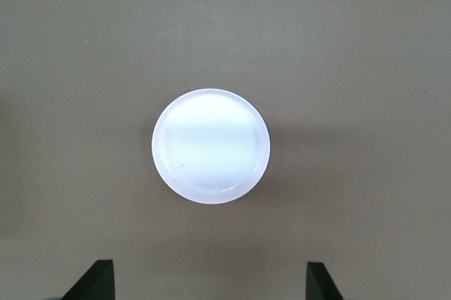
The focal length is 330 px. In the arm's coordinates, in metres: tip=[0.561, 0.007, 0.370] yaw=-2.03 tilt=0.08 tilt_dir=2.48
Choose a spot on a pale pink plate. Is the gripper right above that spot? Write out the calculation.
Pale pink plate: pixel (211, 144)
Going straight down, the gripper lands at: (229, 143)
Gap right in the picture ≈ -0.029 m
Gap up in the picture ≈ -0.002 m
Picture right, in the arm's axes = (cos(yaw), sin(yaw)) = (cos(-2.03), sin(-2.03)) = (-0.443, -0.896)
Picture up, in the arm's axes = (-sin(yaw), cos(yaw)) = (0.896, -0.443)
Move = gap right * picture right + gap up * picture up = -0.029 * (-0.443, -0.896) + (-0.002) * (0.896, -0.443) = (0.011, 0.027) m
Target = tip + move = (0.561, 0.007) + (0.011, 0.027) = (0.572, 0.034) m
Length of the move = sqrt(0.011^2 + 0.027^2) = 0.029 m
Lined up (within 0.02 m)? 0.029 >= 0.02, so no
